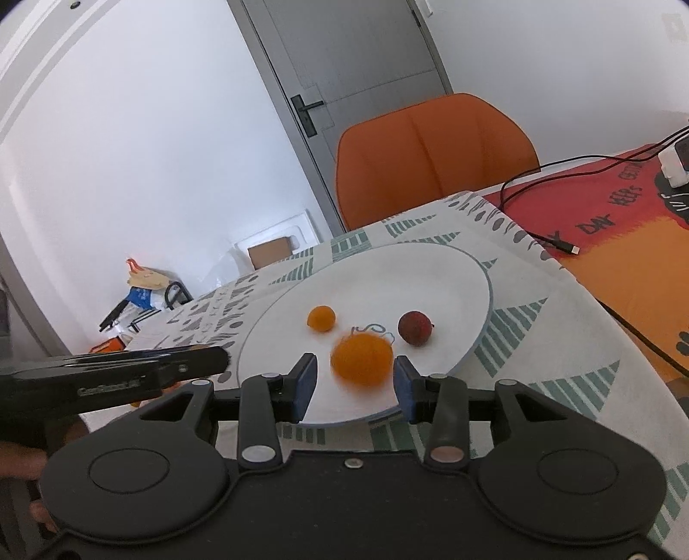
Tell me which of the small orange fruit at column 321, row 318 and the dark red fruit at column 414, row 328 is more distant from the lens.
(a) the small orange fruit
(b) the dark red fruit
a

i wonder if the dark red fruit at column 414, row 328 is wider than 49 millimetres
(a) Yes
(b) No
b

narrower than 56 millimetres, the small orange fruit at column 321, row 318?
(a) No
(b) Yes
b

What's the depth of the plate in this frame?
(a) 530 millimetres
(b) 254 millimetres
b

